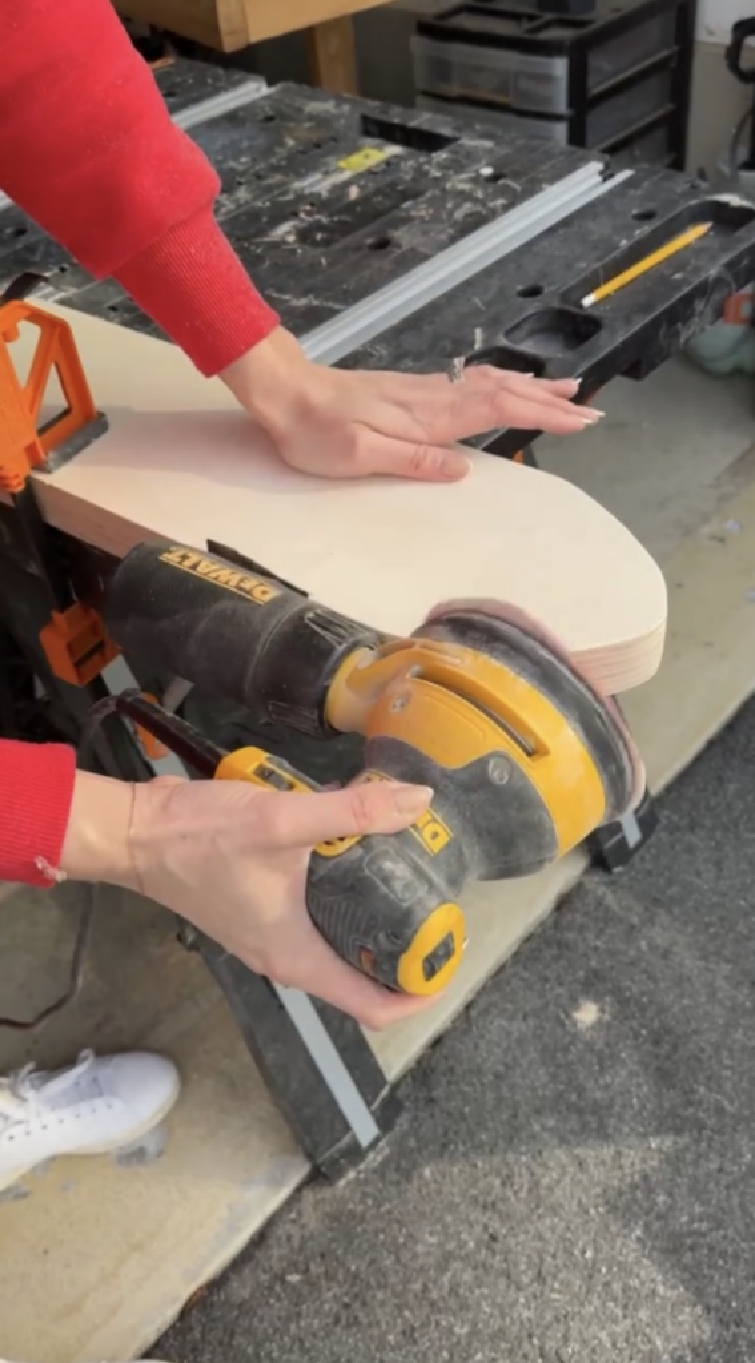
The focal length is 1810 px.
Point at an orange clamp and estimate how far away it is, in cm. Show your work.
Pixel: (76, 643)
Edge pixels: (65, 608), (88, 684)
Apparent span = √((88 - 65)² + (684 - 608)²) = 79 px
True span ≈ 5.1 cm
Distance from the camera = focal length · true span / apparent span = 1810 · 5.1 / 79 = 116.8 cm
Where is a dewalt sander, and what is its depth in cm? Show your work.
Pixel: (409, 726)
Edge pixels: (111, 582), (573, 844)
Apparent span = √((573 - 111)² + (844 - 582)²) = 531 px
True span ≈ 25.2 cm
Distance from the camera = focal length · true span / apparent span = 1810 · 25.2 / 531 = 85.9 cm
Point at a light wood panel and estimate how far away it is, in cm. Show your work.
Pixel: (350, 522)
Edge pixels: (100, 441), (661, 615)
Apparent span = √((661 - 100)² + (615 - 441)²) = 587 px
True span ≈ 32.9 cm
Distance from the camera = focal length · true span / apparent span = 1810 · 32.9 / 587 = 101.4 cm
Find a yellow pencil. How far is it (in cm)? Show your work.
Pixel: (646, 265)
Edge pixels: (581, 305), (711, 222)
Apparent span = √((711 - 581)² + (305 - 222)²) = 154 px
True span ≈ 10.2 cm
Distance from the camera = focal length · true span / apparent span = 1810 · 10.2 / 154 = 119.9 cm
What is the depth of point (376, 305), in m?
1.211
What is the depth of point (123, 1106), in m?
1.405
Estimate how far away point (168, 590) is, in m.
0.949
